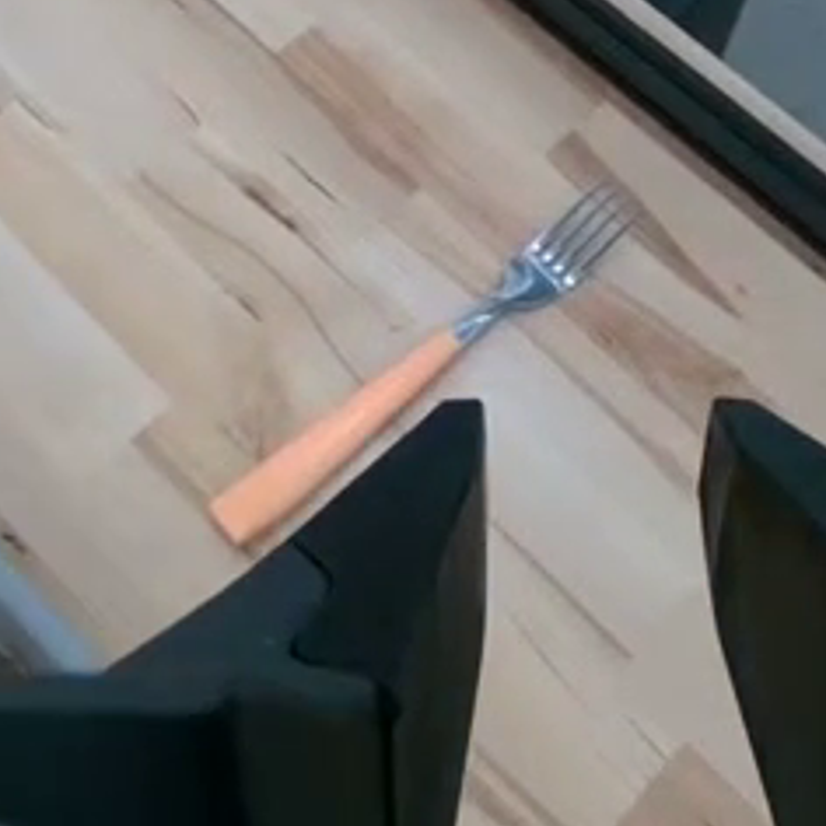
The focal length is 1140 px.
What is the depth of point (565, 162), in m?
0.484
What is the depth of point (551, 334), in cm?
45.0
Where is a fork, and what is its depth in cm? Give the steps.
Pixel: (551, 267)
Opposite edges: (224, 533), (624, 204)
Apparent span = sqrt((624 - 224)^2 + (533 - 204)^2) = 518 px
Real span: about 20.6 cm
Distance = focal length * real span / apparent span = 1140 * 20.6 / 518 = 45.3 cm
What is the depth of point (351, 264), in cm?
45.7
